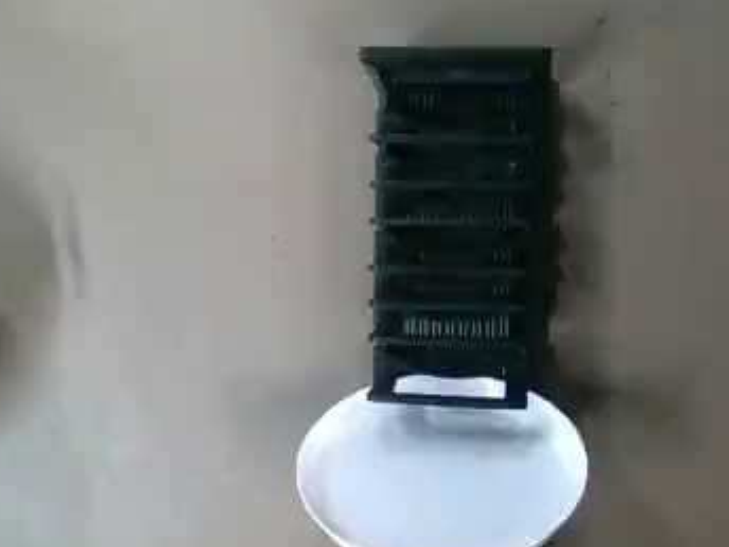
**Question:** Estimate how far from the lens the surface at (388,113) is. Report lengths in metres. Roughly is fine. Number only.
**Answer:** 0.58

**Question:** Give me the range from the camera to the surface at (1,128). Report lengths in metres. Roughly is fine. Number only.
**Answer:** 0.66

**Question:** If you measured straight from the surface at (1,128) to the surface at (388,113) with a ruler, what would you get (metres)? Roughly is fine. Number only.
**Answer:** 0.30

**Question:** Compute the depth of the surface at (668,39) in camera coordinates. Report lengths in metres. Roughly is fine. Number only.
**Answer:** 0.56

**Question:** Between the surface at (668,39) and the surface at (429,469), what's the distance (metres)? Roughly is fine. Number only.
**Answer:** 0.34

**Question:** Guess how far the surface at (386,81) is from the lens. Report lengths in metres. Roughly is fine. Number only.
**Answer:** 0.57

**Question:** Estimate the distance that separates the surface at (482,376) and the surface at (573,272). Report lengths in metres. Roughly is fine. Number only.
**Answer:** 0.10

